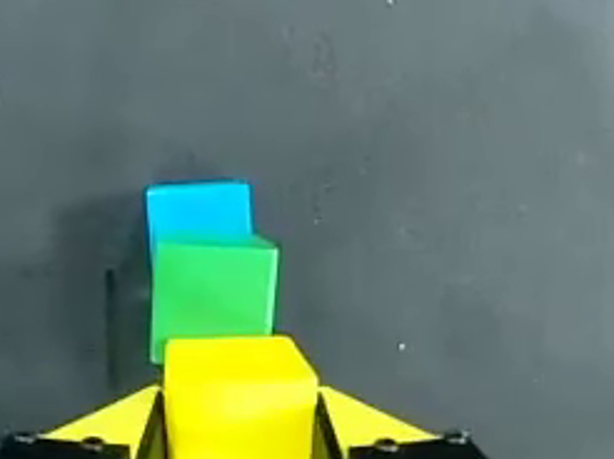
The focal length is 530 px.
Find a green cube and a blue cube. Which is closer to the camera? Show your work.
Green cube: at (210, 285), depth ≈ 12.5 cm
Blue cube: at (205, 210), depth ≈ 15.3 cm
Comparison: 12.5 < 15.3
Answer: green cube
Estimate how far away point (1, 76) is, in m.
0.17
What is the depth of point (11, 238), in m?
0.17
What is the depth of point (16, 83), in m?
0.17
